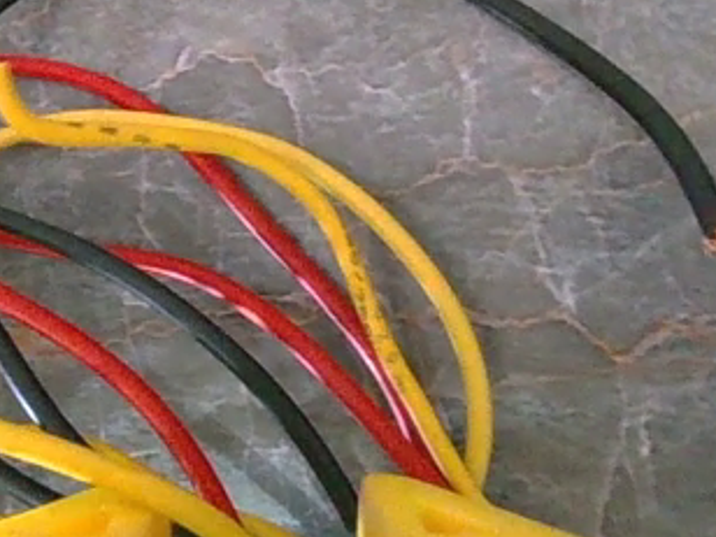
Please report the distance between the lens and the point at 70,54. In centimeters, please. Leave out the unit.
13.8
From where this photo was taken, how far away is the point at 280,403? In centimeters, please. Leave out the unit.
12.2
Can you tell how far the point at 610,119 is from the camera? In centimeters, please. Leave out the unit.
11.6
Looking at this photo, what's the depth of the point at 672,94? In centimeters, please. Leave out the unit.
11.4
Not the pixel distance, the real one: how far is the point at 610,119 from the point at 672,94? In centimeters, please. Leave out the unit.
0.8
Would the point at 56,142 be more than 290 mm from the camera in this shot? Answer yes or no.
no
